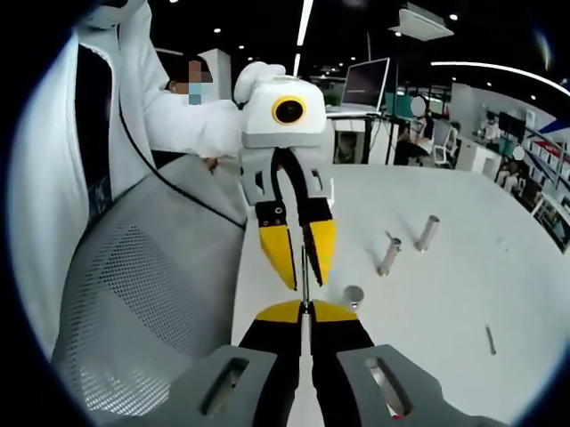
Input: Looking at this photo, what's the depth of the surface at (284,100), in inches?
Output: 4.9 in.
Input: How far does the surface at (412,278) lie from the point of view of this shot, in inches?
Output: 9.1 in.
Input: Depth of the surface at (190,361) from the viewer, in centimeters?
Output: 14.2 cm.
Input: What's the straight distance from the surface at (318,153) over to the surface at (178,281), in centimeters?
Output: 22.2 cm.
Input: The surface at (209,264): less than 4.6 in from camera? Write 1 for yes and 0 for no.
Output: 0
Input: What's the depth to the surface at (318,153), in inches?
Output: 7.0 in.
